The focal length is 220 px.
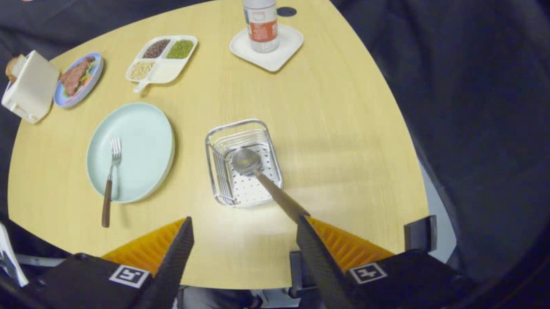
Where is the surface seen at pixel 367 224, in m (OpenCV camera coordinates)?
(0.140, 0.125, 0.295)

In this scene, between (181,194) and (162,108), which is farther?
(162,108)

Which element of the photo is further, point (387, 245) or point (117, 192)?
point (117, 192)

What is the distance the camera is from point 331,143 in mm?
341

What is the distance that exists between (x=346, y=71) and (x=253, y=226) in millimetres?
357

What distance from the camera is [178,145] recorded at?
0.353m

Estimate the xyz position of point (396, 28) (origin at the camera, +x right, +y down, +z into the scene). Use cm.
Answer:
(52.9, -55.5, 65.3)

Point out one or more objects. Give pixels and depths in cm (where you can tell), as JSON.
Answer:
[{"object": "white coaster", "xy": [284, 52], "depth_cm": 40.0}, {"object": "divided snack dish", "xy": [161, 59], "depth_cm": 41.0}, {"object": "pale wooden table", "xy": [346, 99], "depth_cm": 36.6}, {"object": "wire cutlery holder", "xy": [248, 191]}, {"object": "clear bottle", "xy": [258, 7]}, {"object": "wooden-handled fork", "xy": [110, 177], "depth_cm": 30.8}]

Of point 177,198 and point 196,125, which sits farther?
point 196,125

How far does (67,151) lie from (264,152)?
1.567 feet

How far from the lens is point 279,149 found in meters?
0.341

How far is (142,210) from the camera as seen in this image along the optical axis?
0.315 meters

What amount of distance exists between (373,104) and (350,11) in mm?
663

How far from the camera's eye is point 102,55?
461mm

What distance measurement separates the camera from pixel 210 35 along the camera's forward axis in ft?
1.463

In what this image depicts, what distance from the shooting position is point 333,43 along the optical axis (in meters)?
0.417

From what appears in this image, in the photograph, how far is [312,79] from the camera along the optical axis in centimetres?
38.4

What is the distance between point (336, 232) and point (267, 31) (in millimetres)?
385
